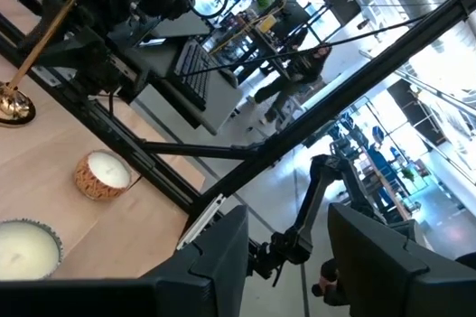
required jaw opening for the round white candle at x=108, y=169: 6 cm
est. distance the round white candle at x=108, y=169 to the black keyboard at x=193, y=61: 81 cm
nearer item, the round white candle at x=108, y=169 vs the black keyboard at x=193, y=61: the round white candle
